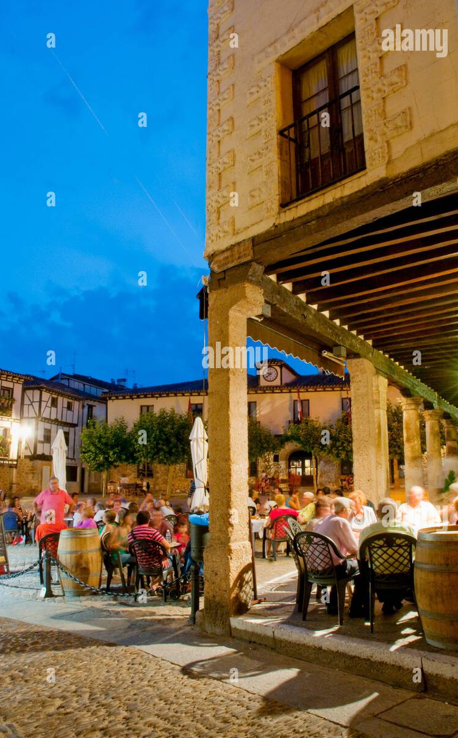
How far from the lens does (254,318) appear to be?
7030 mm

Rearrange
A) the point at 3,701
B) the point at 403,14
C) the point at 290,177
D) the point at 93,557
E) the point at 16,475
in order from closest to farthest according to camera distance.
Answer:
the point at 3,701, the point at 403,14, the point at 290,177, the point at 93,557, the point at 16,475

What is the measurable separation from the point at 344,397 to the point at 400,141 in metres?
27.7

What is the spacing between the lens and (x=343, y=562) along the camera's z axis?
16.3ft

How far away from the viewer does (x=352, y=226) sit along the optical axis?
16.4 feet

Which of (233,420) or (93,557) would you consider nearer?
(233,420)

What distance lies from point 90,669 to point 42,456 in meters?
32.7

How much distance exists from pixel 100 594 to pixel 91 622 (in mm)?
1733

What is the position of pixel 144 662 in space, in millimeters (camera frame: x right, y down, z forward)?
(-732, 2549, 4335)

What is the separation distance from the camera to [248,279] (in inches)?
229

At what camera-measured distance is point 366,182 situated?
4749 millimetres

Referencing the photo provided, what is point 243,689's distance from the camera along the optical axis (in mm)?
3666

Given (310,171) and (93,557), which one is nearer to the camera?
(310,171)

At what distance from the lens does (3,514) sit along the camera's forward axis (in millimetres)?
13093

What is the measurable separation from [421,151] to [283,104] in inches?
89.5

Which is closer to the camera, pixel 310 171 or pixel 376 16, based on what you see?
pixel 376 16

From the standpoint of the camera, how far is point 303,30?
5.65 m

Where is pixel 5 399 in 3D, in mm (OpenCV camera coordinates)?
(-14452, 1987, 32879)

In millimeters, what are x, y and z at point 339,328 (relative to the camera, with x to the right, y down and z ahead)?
(1721, -623, 7905)

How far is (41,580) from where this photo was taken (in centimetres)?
738

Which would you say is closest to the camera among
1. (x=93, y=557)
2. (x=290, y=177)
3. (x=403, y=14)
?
(x=403, y=14)

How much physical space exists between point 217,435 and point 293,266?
2183 millimetres

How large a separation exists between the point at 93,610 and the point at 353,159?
245 inches
